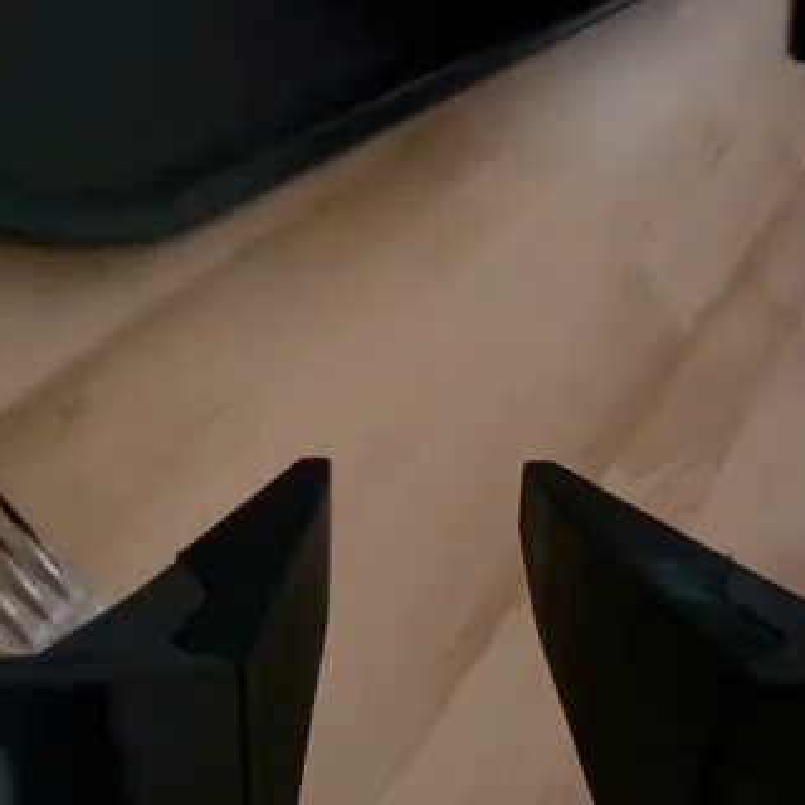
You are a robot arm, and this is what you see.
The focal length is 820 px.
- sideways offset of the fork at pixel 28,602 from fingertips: left 8.8 centimetres
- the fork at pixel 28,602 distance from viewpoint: 19.0 centimetres
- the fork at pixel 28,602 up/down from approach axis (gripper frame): down 6.3 centimetres
